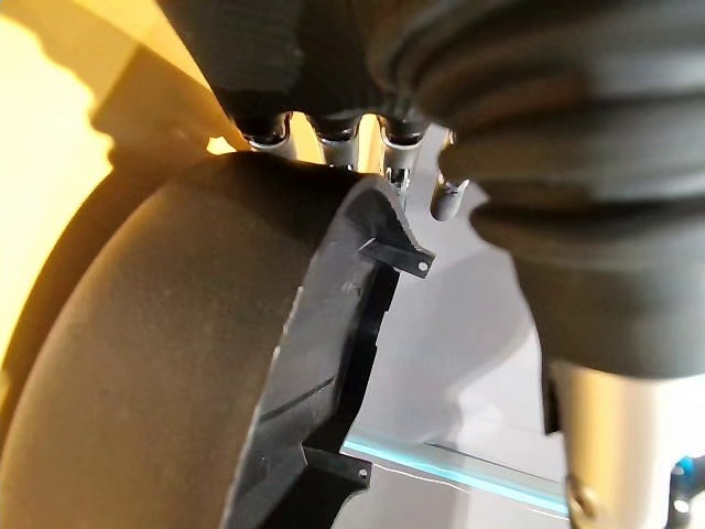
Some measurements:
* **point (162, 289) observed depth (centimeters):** 7
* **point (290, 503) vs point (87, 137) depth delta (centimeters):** 9
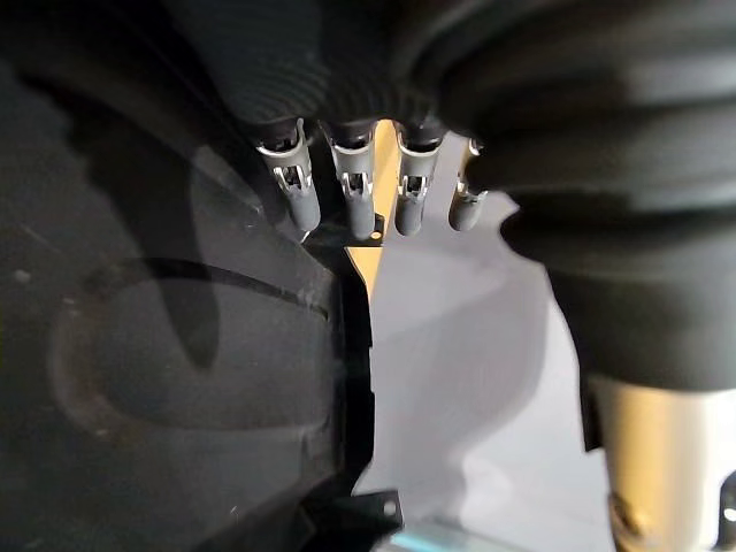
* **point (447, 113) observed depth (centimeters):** 7
